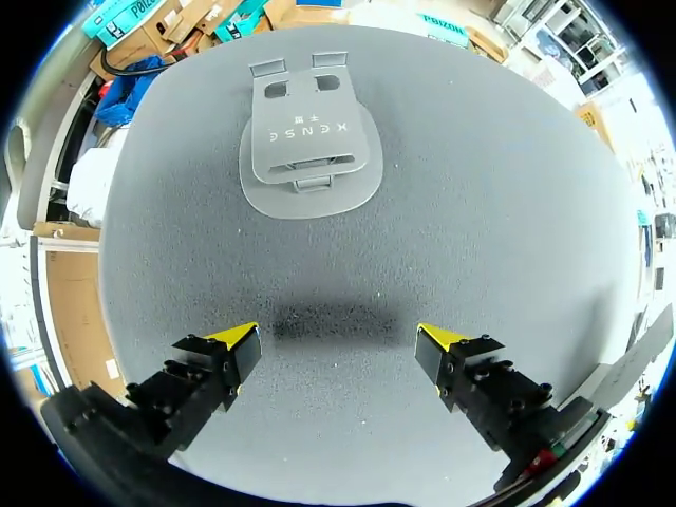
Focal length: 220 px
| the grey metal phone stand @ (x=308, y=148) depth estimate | 100mm |
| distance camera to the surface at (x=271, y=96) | 104mm |
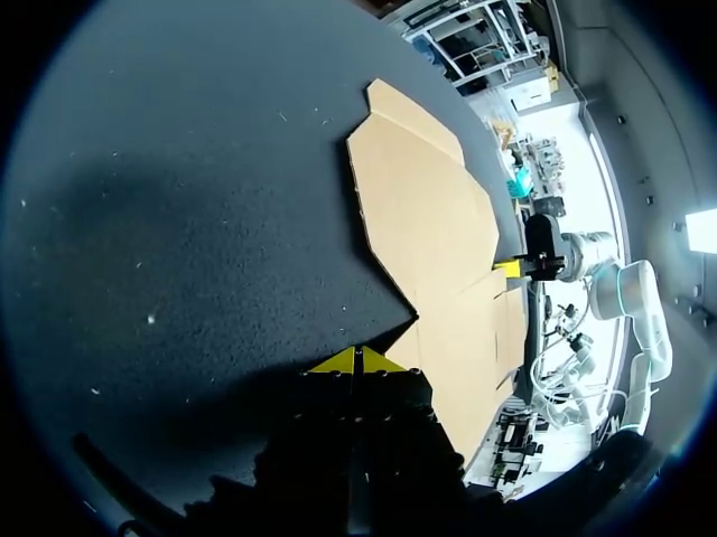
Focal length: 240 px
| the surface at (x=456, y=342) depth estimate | 166mm |
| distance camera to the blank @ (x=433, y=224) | 163mm |
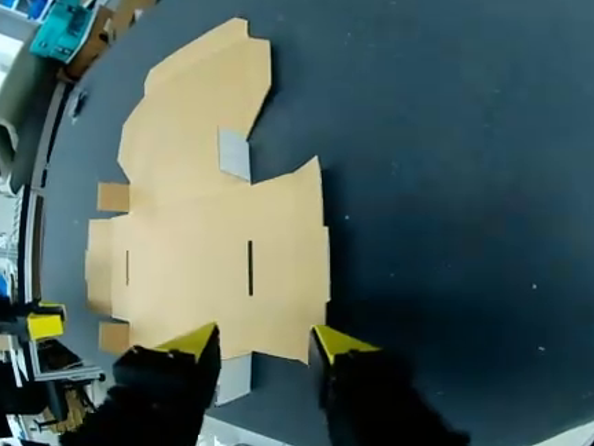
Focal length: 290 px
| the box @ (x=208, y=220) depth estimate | 260mm |
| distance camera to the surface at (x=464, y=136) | 170mm |
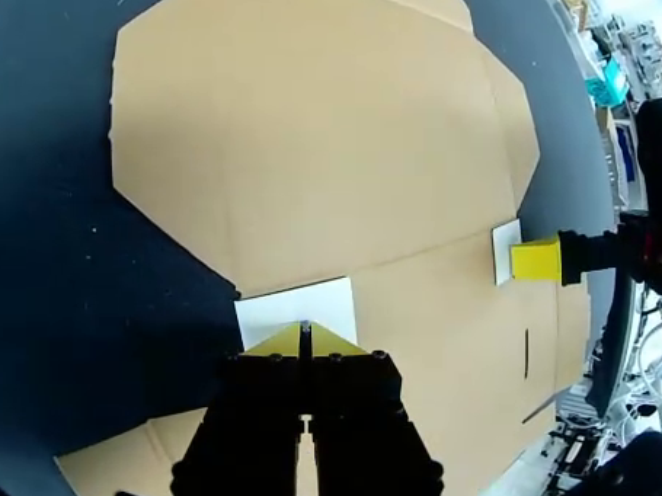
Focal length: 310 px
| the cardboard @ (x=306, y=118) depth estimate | 108mm |
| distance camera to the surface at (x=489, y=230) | 161mm |
